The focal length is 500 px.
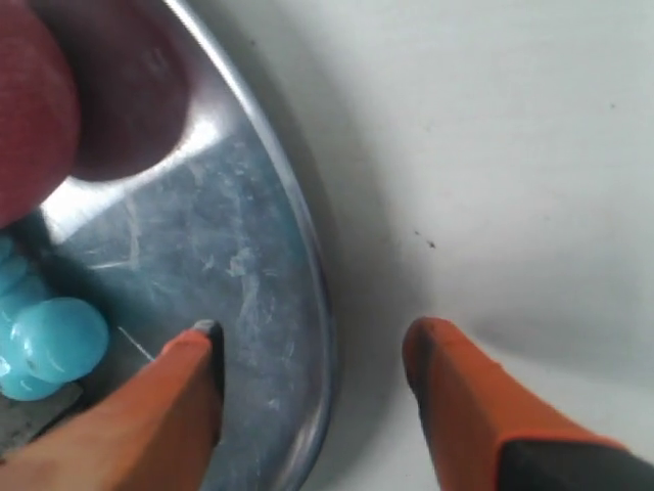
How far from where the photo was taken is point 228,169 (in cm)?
15.1

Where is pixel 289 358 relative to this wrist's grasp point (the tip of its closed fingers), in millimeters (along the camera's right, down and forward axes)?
(-11, 13, 48)

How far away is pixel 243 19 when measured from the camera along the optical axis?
0.438 feet

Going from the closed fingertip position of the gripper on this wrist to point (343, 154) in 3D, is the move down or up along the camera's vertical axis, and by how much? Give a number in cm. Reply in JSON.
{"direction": "up", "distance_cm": 5.1}

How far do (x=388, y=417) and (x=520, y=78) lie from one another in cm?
10.9

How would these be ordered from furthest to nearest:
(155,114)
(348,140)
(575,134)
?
1. (155,114)
2. (348,140)
3. (575,134)

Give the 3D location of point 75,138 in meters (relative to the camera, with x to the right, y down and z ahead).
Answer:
(-0.076, -0.026, 0.155)

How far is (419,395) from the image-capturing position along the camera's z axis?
0.391ft

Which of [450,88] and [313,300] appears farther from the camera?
[313,300]

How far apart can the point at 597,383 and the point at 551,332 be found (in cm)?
1.7

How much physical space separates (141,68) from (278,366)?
0.10 metres

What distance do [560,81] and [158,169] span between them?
0.12m

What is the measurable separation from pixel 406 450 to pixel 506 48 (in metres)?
0.12

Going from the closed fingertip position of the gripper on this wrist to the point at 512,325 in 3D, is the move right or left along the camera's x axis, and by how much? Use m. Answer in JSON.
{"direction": "right", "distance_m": 0.049}

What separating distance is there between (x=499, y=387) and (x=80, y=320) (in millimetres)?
160

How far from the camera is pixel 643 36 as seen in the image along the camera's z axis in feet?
0.33

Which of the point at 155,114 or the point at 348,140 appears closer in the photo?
the point at 348,140

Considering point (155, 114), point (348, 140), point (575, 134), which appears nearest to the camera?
point (575, 134)

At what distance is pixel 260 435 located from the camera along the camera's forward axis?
0.618ft

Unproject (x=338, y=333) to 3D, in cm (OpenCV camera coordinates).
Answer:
(0.4, 3.4, 15.8)

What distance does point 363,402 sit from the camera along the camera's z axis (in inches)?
6.46

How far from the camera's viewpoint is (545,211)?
119mm

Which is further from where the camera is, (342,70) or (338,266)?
(338,266)

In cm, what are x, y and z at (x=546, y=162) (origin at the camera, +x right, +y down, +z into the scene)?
(5.0, -1.4, 11.5)

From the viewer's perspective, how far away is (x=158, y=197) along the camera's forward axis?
0.551 feet

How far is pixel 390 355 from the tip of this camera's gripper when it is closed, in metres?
0.04

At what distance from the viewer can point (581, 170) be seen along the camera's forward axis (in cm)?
11.2
